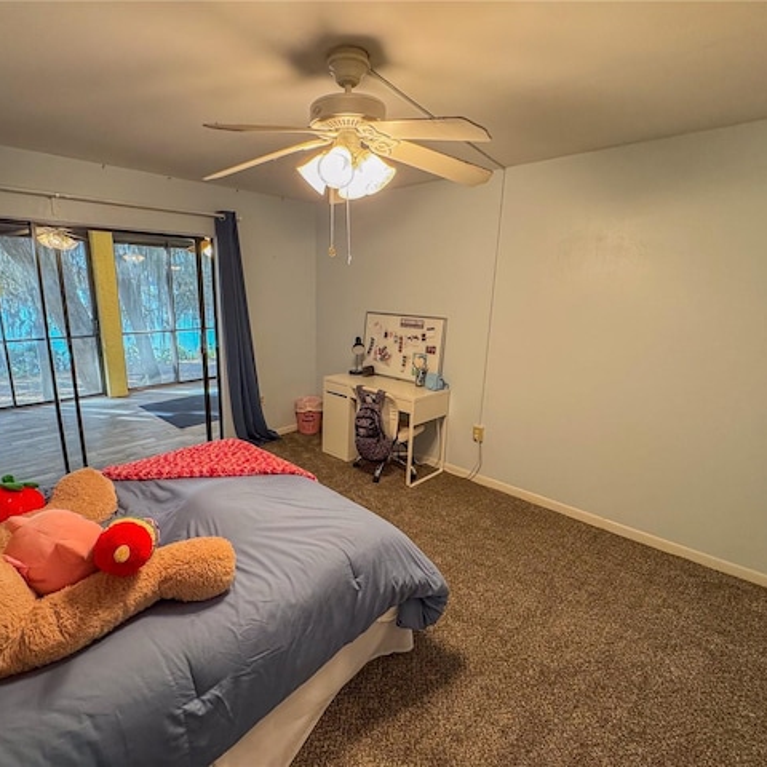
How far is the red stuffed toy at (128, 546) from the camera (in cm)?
107.6
